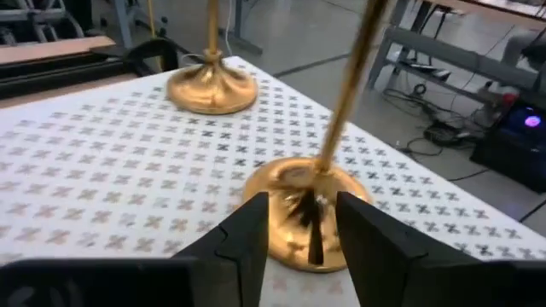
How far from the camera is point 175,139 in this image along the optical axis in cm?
16.2

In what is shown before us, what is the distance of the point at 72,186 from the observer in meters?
0.127

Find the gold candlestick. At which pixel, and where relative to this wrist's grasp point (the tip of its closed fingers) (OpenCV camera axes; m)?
(311, 209), offset (0.006, 0.005, 0.013)

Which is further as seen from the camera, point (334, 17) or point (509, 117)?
point (334, 17)

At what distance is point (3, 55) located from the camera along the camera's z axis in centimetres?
45.2

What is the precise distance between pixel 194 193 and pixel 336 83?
258.7cm

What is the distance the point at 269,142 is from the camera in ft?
0.561

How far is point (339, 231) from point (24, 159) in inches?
6.04

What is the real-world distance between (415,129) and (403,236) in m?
2.344

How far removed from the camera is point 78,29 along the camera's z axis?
1694 millimetres

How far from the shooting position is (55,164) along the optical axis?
0.445 ft

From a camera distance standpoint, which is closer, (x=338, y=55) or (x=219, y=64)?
(x=219, y=64)

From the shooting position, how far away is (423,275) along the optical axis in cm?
5.3

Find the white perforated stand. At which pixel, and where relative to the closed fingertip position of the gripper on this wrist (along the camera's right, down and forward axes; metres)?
[112, 182], offset (-0.089, -0.005, 0.023)

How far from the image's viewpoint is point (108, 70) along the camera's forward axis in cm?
45.9

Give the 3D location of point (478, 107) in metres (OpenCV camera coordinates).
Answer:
(1.835, -0.429, 2.463)

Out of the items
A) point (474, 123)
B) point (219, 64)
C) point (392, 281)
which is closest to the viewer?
point (392, 281)

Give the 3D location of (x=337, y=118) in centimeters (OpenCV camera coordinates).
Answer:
(2.3, -1.3, 10.0)

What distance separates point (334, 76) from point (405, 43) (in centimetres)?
67.4
